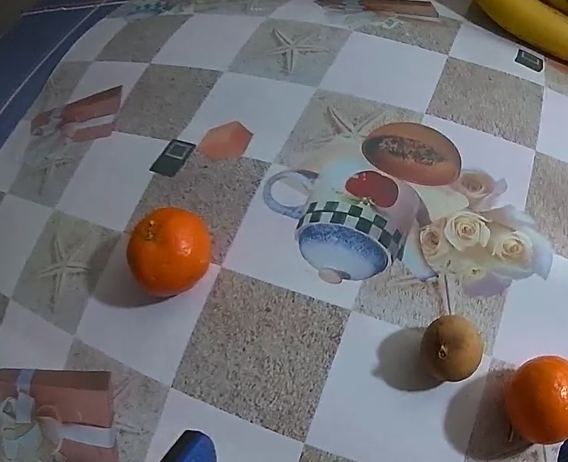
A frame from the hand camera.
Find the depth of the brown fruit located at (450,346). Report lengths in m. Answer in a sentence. The photo places the brown fruit located at (450,346) at a depth of 0.142 meters.
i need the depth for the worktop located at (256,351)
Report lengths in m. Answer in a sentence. Seen from the camera, the worktop located at (256,351) lies at a depth of 0.176 meters.
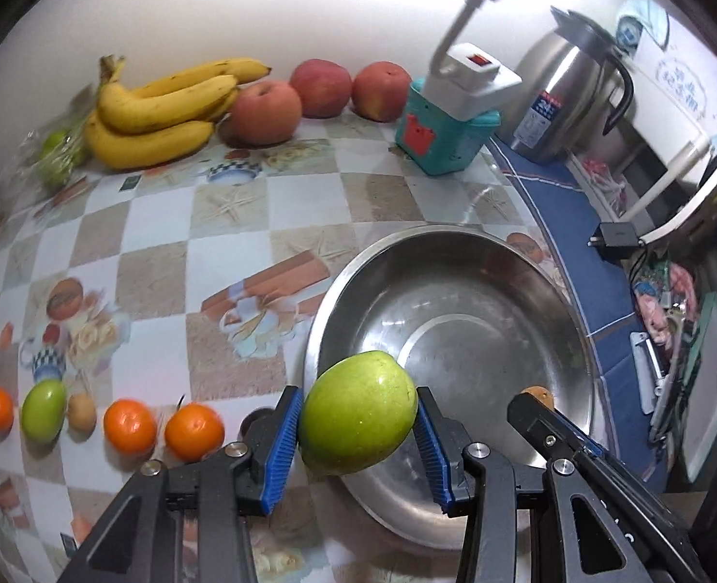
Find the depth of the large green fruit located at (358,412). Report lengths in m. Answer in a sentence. The photo places the large green fruit located at (358,412) at a depth of 0.089 meters.
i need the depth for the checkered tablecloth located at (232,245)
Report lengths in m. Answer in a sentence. Seen from the camera, the checkered tablecloth located at (232,245) lies at a depth of 0.210 meters.
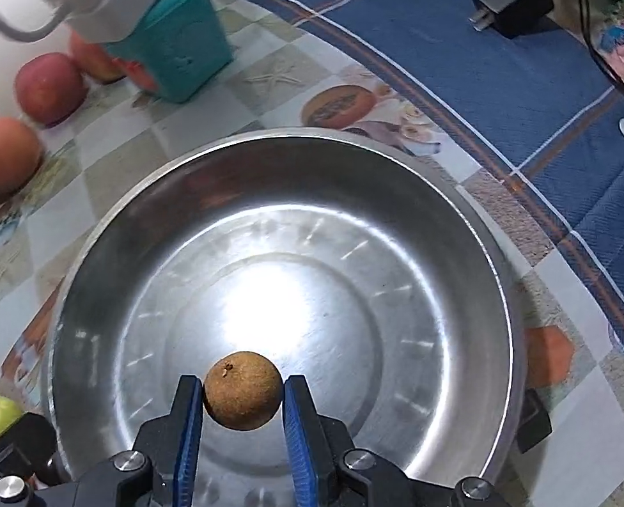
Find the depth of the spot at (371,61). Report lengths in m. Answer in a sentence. The photo places the spot at (371,61) at a depth of 0.266 meters.
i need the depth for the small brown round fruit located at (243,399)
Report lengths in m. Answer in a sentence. Seen from the camera, the small brown round fruit located at (243,399) lies at a depth of 0.106 meters.
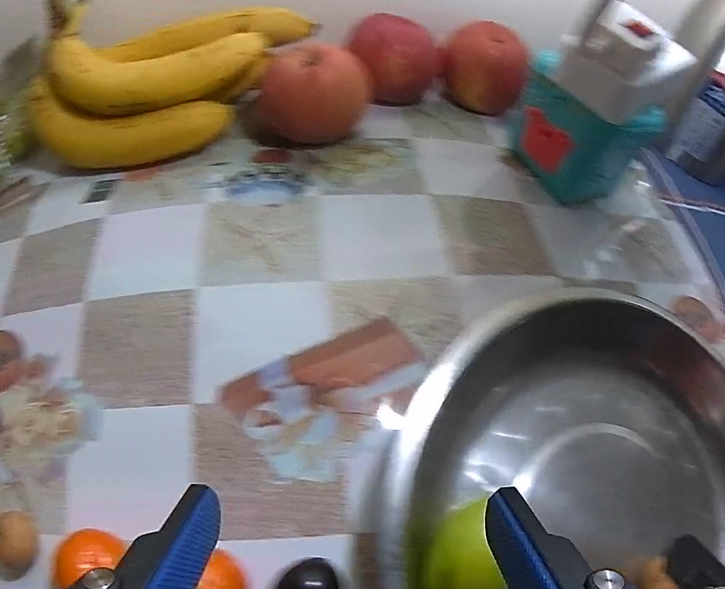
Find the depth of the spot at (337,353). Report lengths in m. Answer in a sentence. The photo places the spot at (337,353) at a depth of 0.202 meters.
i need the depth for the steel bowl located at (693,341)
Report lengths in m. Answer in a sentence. Seen from the camera, the steel bowl located at (693,341) lies at a depth of 0.191 meters.
